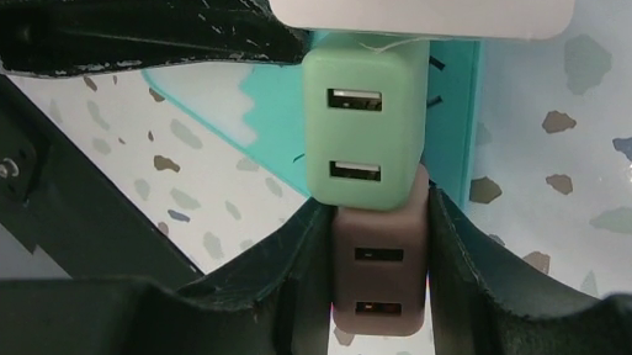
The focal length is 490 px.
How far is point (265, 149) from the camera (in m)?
0.168
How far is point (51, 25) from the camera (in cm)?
12.8
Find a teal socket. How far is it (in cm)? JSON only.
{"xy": [364, 79], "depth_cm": 10.3}
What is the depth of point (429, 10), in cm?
8.6
